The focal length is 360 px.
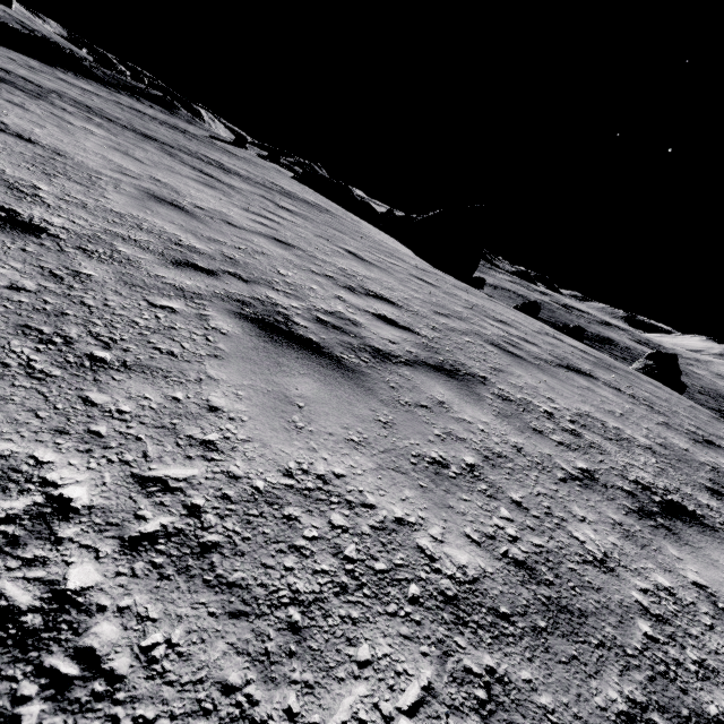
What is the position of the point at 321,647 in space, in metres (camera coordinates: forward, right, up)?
(1.09, -0.12, -0.86)

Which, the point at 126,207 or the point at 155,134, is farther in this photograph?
the point at 155,134

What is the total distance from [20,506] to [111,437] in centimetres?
37

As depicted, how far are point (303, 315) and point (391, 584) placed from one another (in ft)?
8.76

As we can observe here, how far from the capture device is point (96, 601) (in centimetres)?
97

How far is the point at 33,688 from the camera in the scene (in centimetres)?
80

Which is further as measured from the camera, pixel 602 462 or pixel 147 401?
pixel 602 462

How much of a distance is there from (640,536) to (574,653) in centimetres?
143

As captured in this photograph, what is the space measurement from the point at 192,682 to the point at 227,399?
1.24 metres

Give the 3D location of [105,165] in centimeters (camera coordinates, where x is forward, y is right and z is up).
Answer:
(604, -427, 327)

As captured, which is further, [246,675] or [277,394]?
[277,394]

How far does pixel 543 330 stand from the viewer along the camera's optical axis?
1008 cm

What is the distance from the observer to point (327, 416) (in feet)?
7.20

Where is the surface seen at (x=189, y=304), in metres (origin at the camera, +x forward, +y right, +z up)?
(2.76, -1.31, 0.43)

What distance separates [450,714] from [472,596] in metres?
0.45

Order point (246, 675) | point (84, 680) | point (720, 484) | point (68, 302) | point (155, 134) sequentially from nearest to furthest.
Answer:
point (84, 680), point (246, 675), point (68, 302), point (720, 484), point (155, 134)

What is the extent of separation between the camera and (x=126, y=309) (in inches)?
91.7

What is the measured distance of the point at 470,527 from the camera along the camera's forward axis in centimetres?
184

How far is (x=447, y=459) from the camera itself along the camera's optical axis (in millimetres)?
2314

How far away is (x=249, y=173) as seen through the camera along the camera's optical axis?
18.5m

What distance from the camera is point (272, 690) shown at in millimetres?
958

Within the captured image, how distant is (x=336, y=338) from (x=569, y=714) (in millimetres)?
2751

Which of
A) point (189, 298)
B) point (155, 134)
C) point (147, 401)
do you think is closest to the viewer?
point (147, 401)
